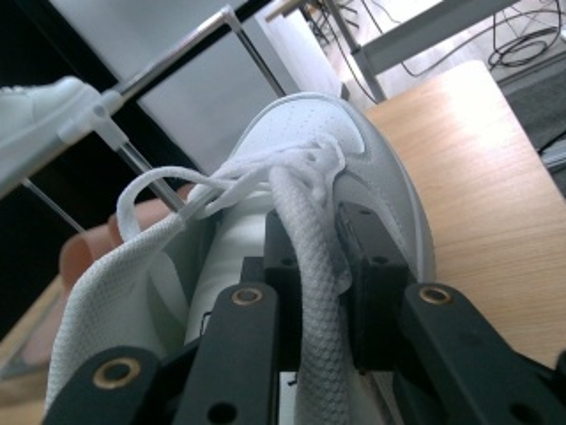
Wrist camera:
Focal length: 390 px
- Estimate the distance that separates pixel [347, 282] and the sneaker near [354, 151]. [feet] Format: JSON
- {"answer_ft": 0.3}
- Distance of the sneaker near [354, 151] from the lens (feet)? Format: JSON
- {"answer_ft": 0.5}
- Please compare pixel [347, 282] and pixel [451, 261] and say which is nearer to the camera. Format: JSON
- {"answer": "pixel [347, 282]"}
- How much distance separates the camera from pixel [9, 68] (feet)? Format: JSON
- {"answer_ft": 4.6}
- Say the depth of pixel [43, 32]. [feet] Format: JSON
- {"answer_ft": 4.8}
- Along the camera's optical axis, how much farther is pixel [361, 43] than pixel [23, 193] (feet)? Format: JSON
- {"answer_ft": 0.9}
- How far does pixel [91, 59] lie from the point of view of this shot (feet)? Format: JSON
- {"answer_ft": 5.8}
